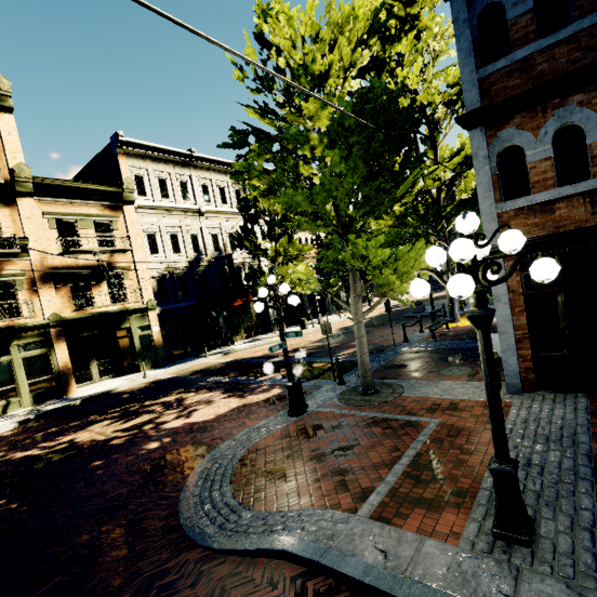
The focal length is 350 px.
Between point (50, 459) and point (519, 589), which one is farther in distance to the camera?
point (50, 459)

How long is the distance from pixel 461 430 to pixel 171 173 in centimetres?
2438

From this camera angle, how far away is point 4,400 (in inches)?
635

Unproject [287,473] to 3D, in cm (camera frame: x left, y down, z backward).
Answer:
(20, 324, -630)

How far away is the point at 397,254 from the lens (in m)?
8.14

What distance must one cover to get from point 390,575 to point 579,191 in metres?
7.34

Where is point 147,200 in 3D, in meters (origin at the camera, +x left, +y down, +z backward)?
(9.79, -6.34, -23.23)

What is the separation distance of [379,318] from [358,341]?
1779 centimetres

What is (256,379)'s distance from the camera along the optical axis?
14350 millimetres

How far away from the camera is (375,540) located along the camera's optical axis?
13.6 ft

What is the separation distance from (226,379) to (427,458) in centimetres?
1113

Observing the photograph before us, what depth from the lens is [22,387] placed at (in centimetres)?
1650

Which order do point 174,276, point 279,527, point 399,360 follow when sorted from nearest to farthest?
point 279,527 → point 399,360 → point 174,276

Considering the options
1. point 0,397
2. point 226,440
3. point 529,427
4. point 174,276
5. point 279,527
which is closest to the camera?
point 279,527

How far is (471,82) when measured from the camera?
24.2 feet

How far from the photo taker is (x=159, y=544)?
5.13 meters

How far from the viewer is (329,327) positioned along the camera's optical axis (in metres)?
11.1

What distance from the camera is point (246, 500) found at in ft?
18.9

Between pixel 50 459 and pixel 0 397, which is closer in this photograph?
pixel 50 459

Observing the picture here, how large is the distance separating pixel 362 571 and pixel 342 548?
441mm

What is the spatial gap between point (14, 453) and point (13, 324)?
8.10m

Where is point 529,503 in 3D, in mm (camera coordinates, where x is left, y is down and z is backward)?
(-2954, 2619, -4214)
